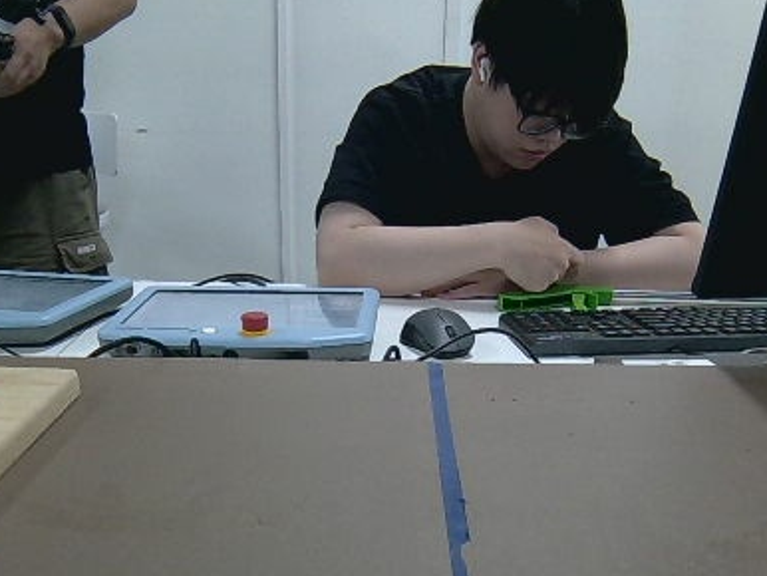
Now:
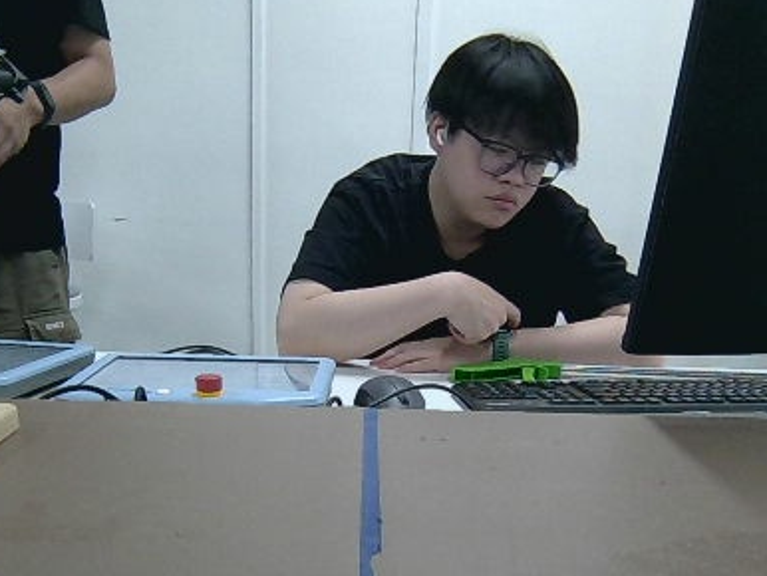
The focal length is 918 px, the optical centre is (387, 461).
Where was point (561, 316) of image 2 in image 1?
[602, 237]
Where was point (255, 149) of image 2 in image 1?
[281, 54]
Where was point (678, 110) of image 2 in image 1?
[764, 37]
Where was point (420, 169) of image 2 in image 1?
[454, 82]
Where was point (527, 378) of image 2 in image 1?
[578, 306]
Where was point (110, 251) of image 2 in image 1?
[134, 164]
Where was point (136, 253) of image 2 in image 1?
[160, 166]
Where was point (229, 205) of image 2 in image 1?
[255, 114]
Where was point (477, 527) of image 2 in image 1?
[564, 507]
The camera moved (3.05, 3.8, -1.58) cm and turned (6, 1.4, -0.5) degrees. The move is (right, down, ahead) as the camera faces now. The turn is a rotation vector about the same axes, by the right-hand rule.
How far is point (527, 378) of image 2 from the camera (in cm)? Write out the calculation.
Same point in image 1: (578, 306)
Lens distortion: small
With the camera's turn undone = (578, 306) rotated by (-6, -1.4, 0.5) degrees = (553, 406)
Shift in y = 406 - 378 = 28 px
Pixels from centre = 406 - 461 = -55 px
Depth = (focal length * move down - pixels from centre * move ahead) / shift = (918 * 3.8 - (-55) * (-1.58)) / 28 = (3488.4 - 86.9) / 28 = 3401.5 / 28 = 121.5 cm
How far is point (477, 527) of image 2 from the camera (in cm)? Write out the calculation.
Same point in image 1: (564, 507)
Lens distortion: small
With the camera's turn undone = (564, 507) rotated by (-6, -1.4, 0.5) degrees = (542, 605)
Shift in y = 605 - 527 = 78 px
Pixels from centre = 605 - 461 = 144 px
Depth = (focal length * move down - pixels from centre * move ahead) / shift = (918 * 3.8 - 144 * (-1.58)) / 78 = (3488.4 - (-227.52)) / 78 = 3715.92 / 78 = 47.6 cm
